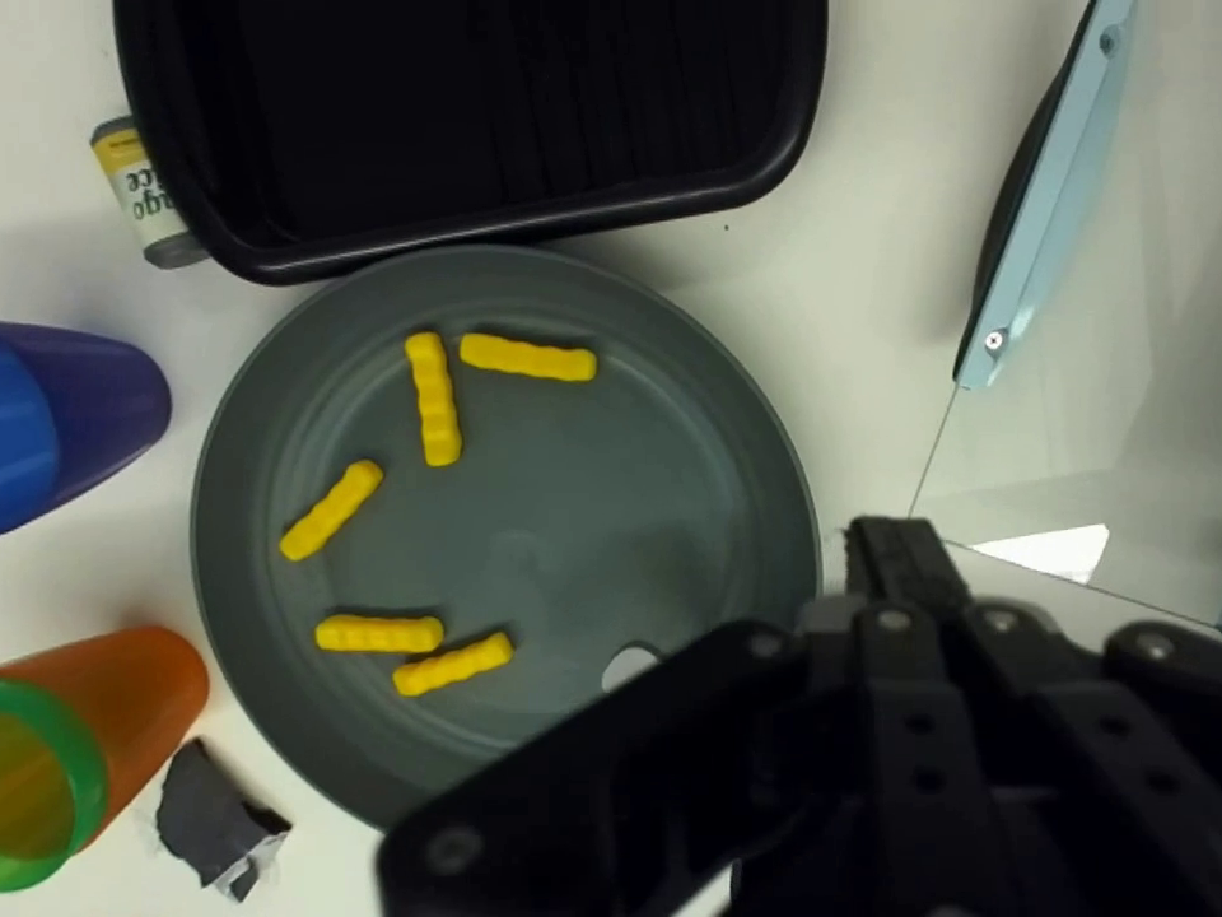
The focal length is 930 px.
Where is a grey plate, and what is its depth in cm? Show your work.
Location: (559, 510)
Opposite edges: (208, 635), (738, 363)
Span in the image = √((738 − 208)² + (635 − 363)²) = 596 px
Real span ≈ 24.5 cm
Distance = focal length × real span / span in the image = 930 × 24.5 / 596 = 38.2 cm
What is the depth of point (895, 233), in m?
0.36
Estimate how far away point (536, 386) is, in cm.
37.9
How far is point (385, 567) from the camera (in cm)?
40.1
